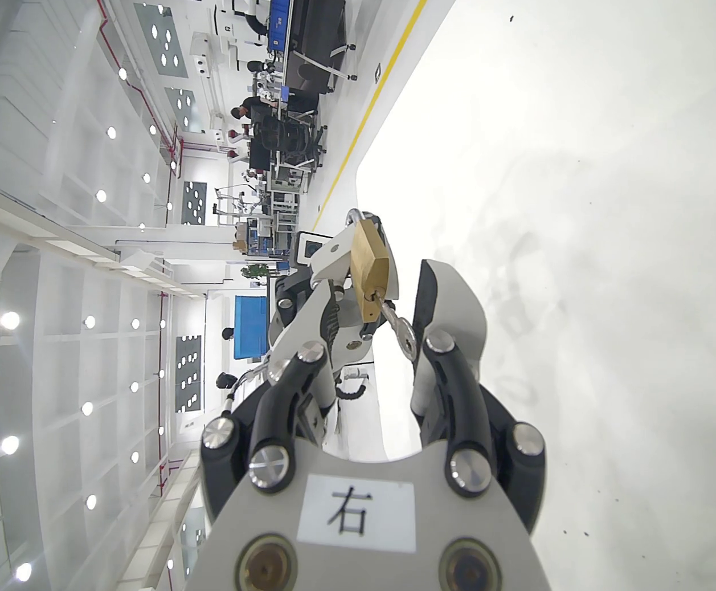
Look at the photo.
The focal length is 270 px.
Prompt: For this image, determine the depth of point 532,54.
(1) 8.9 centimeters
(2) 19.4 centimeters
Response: 2

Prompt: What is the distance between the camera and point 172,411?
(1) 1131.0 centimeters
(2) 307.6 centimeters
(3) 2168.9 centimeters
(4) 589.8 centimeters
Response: 4

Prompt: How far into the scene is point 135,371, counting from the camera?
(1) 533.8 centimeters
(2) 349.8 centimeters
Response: 1

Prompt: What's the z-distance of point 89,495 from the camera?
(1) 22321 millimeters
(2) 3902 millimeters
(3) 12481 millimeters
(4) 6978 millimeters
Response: 2

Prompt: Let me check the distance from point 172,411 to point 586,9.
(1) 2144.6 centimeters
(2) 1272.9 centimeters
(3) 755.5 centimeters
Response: 3

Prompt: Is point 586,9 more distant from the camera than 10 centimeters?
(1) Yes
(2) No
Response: 1

